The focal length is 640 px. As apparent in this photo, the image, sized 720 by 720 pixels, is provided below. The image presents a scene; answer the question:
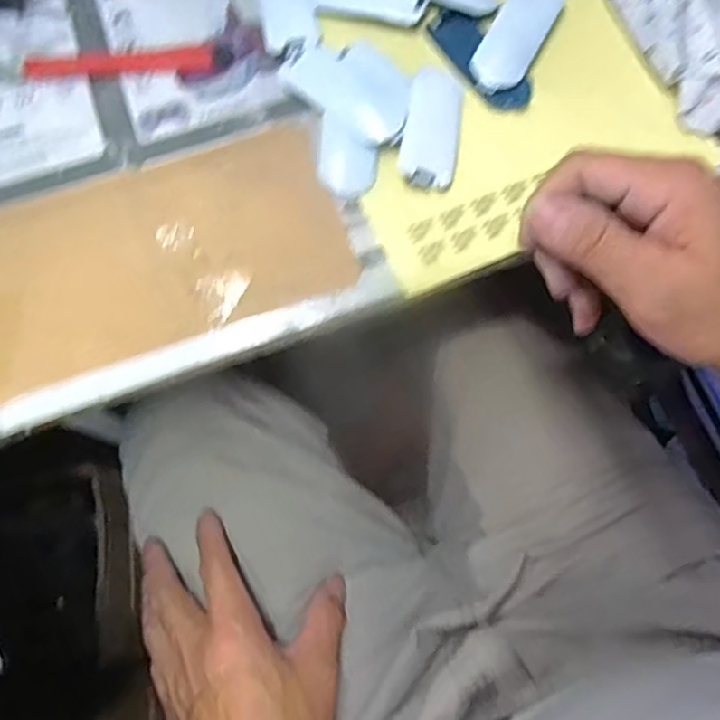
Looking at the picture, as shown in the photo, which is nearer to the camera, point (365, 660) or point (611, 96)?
point (611, 96)

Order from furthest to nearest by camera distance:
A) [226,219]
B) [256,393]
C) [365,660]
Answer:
[256,393] → [365,660] → [226,219]

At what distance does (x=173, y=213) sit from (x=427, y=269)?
0.486 feet

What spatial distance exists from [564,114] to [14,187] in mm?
328

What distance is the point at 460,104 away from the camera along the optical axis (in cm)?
37.6

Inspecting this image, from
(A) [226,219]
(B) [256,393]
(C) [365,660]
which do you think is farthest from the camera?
(B) [256,393]

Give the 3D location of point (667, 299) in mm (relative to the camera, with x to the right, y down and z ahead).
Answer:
(127, -25, 260)

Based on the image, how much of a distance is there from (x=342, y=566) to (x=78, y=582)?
1.448ft

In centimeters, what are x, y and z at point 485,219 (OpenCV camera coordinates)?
(7.1, -8.0, 35.5)

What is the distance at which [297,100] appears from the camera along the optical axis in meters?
0.372

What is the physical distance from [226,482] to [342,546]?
93 mm

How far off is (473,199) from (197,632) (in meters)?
0.301

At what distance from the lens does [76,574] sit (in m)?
0.764

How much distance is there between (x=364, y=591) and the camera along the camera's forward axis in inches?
18.11

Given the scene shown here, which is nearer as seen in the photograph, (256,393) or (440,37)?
(440,37)

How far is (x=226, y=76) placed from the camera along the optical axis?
0.387 m

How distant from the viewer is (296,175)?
36.5cm

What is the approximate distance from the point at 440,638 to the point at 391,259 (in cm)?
26.1

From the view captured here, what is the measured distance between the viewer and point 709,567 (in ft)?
1.457

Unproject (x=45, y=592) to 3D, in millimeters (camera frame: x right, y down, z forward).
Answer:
(-389, 284, 841)

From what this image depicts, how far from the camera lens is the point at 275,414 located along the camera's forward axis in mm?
490

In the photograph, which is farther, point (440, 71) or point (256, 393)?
point (256, 393)

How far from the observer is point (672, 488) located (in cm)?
49.1
